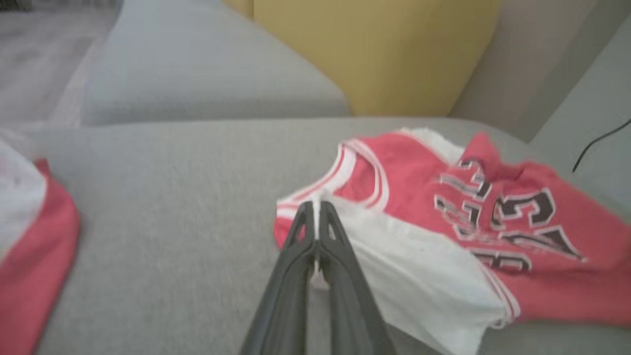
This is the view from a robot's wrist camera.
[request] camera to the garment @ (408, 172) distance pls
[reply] 0.265 m
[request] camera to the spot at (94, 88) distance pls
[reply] 0.398 m
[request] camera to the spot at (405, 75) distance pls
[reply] 0.562 m
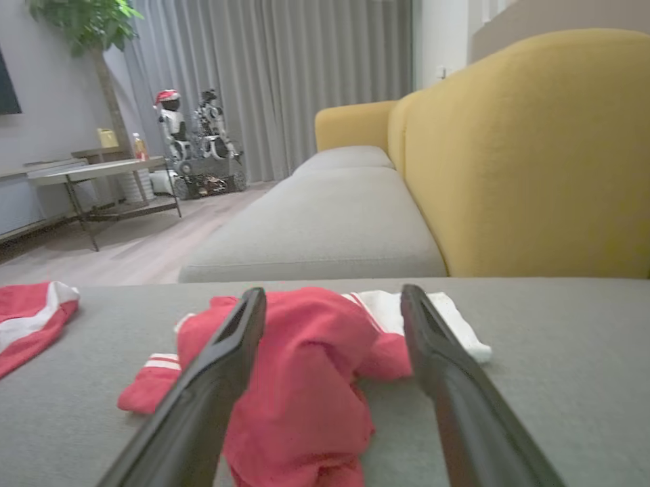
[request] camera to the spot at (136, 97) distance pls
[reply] 3.845 m
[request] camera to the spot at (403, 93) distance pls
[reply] 3.496 m
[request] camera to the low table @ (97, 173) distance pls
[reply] 1.926 m
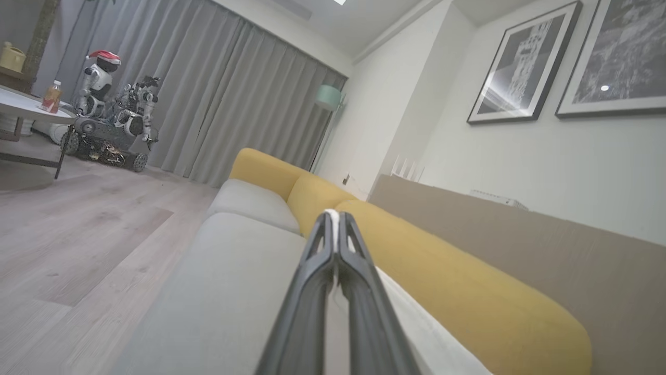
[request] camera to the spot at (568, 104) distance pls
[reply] 1.023 m
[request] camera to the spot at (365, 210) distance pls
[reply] 1.229 m
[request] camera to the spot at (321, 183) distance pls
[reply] 1.995 m
